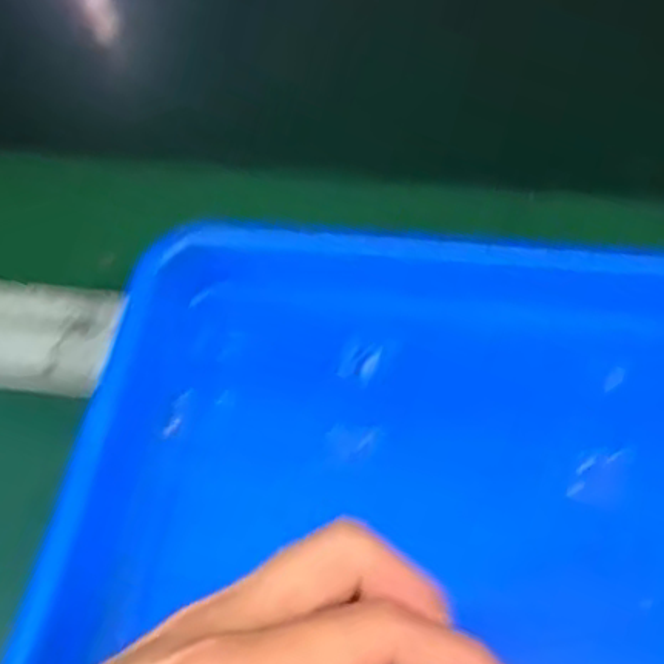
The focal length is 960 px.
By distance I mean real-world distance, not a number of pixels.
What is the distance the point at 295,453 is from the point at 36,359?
0.525ft

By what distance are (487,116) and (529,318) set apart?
635 mm

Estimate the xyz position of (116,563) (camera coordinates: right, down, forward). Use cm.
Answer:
(-8.3, 9.1, 37.9)

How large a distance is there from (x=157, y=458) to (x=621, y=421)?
0.634ft

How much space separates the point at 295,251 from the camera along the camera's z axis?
43.8cm

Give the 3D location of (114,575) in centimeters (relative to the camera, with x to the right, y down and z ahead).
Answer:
(-8.3, 9.5, 37.7)

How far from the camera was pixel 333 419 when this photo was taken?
404 mm

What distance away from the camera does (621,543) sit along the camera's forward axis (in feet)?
1.180

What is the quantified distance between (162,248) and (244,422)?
86 millimetres

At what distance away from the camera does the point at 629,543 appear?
0.359 metres

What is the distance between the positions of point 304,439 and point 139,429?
6.8cm

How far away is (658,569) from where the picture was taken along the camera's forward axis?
353 millimetres

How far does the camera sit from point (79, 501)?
37.5 centimetres

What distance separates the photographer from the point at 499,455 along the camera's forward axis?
384 mm

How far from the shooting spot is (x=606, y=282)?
0.410 metres

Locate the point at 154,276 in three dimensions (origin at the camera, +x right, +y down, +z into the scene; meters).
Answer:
(-0.075, -0.023, 0.427)

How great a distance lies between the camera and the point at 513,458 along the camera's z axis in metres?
0.382
